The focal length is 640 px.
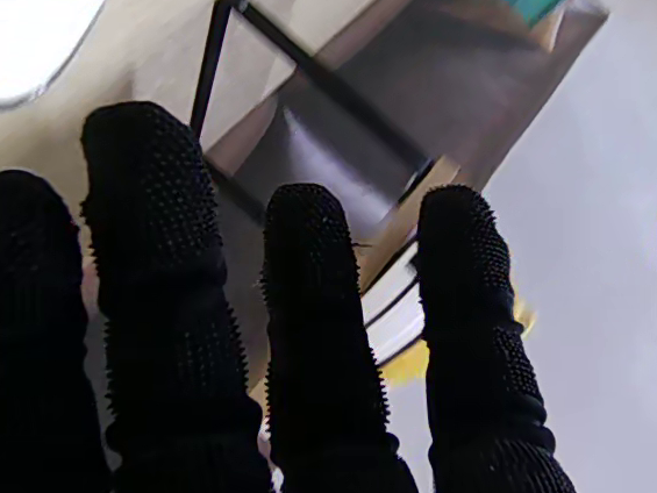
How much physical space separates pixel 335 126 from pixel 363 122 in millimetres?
264

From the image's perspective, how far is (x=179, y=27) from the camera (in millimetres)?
334

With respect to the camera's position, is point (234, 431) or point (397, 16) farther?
point (397, 16)

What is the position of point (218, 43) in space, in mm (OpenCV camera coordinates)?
(-69, -127, 390)

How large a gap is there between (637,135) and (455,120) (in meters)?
0.219

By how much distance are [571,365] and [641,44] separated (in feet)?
1.346

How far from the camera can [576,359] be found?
600 millimetres

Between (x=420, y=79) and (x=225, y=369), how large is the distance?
1.998 feet

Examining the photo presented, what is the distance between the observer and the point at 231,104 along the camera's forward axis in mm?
509

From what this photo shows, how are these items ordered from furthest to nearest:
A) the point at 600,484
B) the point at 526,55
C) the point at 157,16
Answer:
the point at 526,55 > the point at 600,484 > the point at 157,16

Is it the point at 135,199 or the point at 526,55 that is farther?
the point at 526,55

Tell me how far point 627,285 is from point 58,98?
560 millimetres

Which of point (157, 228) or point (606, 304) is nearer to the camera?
point (157, 228)

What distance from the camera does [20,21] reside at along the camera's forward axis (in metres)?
0.148

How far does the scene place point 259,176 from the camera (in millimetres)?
571

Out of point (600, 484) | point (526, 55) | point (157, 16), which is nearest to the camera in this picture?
point (157, 16)

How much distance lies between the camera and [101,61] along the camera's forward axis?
0.292 metres

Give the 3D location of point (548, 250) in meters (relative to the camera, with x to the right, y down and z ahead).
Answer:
(0.216, 0.003, 0.629)

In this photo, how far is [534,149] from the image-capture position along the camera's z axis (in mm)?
663

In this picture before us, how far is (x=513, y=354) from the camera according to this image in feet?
0.387

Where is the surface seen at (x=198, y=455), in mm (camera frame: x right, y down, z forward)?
(-17, 27, 83)

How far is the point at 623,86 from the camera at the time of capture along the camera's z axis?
2.370 ft

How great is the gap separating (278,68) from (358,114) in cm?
22.5
